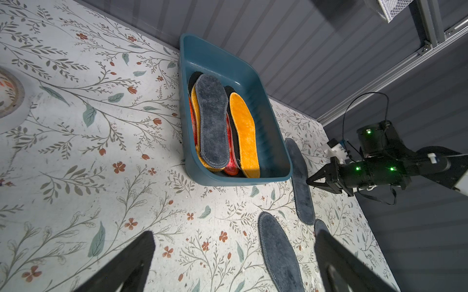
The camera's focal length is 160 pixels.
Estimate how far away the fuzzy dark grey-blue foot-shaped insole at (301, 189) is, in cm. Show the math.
Real size ≈ 25.6 cm
Edges: (293, 140), (307, 224)
Size in the image = sqrt((307 - 293)^2 + (224 - 140)^2) = 85 px
Depth = focal length * real size / size in the image = 160 * 25.6 / 85 = 48.2 cm
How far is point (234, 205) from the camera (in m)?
0.322
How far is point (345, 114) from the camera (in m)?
0.760
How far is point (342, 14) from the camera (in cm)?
46.3
